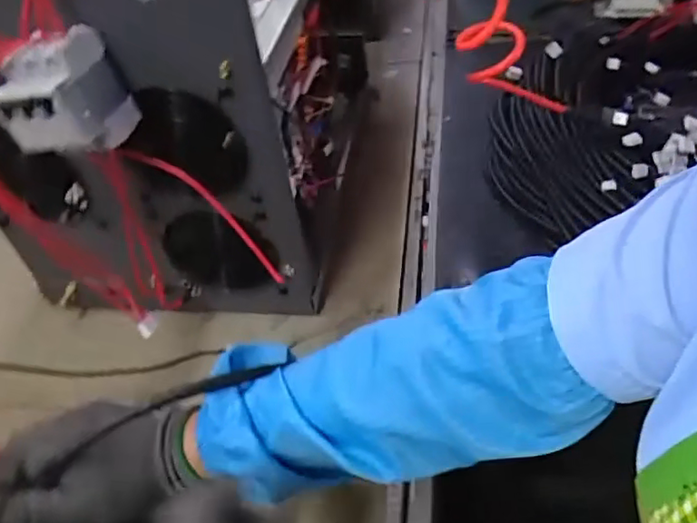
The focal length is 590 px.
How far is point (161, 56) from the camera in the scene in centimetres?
45.2

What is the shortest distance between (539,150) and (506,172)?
0.05 metres

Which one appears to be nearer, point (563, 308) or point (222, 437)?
point (563, 308)

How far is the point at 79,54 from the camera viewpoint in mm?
429

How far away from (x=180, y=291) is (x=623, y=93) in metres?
0.62

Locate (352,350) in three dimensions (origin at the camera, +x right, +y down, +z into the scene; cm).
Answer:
(0.3, 5.4, 36.1)

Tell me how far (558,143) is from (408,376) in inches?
18.65

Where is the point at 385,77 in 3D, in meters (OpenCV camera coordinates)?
(0.064, -0.316, 1.016)

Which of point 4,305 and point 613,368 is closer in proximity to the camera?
point 613,368

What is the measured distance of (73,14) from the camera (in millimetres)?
442

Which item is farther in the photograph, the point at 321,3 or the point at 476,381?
the point at 321,3

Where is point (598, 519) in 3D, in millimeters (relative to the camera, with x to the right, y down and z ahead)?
(289, 298, 665)

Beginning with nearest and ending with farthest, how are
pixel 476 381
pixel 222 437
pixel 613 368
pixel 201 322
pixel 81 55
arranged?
pixel 613 368 < pixel 476 381 < pixel 222 437 < pixel 81 55 < pixel 201 322

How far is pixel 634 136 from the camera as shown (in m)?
0.58

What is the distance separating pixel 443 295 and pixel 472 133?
46.2 cm

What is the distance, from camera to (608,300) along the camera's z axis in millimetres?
279

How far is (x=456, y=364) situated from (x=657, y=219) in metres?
0.13

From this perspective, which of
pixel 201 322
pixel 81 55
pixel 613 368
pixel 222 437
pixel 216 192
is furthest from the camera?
pixel 201 322

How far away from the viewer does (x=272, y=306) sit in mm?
654

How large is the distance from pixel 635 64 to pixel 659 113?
16.2 centimetres

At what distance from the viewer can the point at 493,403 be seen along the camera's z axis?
31.6 centimetres

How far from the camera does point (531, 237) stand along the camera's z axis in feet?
2.17

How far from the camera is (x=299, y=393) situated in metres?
0.37
